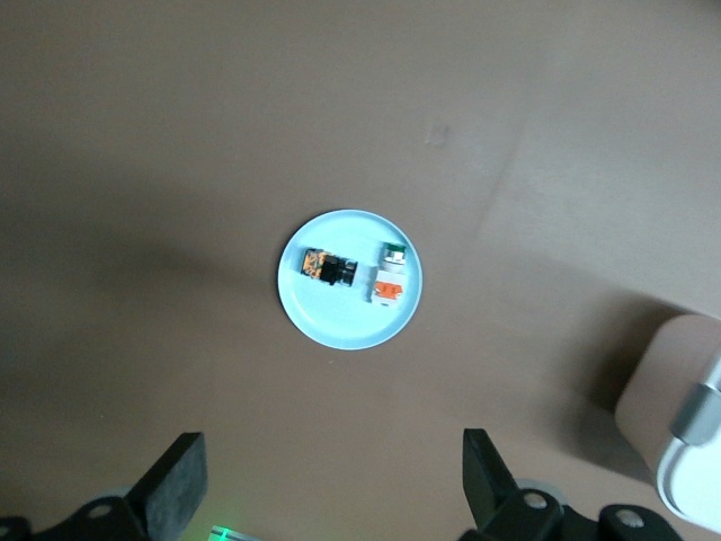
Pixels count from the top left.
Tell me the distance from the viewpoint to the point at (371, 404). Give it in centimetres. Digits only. 61.8
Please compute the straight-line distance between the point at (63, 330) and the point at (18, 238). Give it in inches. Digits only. 5.3
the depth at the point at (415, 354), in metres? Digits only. 0.603
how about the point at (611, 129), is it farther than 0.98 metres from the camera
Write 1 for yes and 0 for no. 0
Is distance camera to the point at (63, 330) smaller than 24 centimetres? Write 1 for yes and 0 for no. 0
